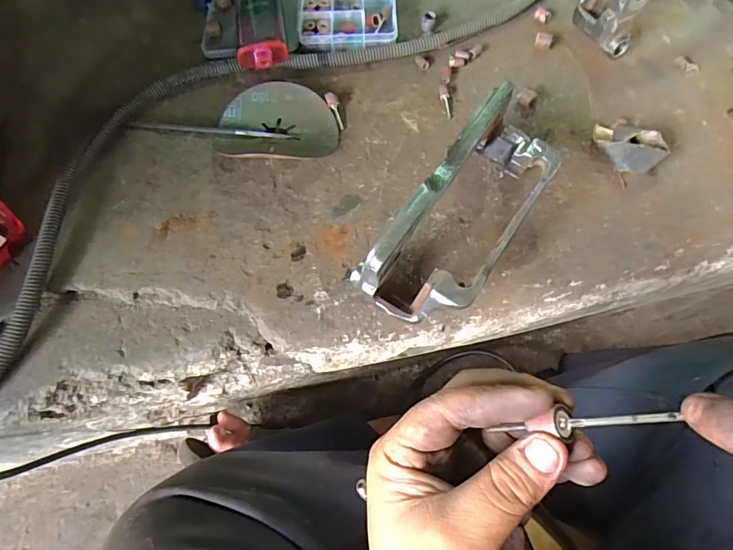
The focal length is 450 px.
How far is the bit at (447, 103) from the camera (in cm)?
42.1
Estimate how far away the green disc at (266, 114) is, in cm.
41.3
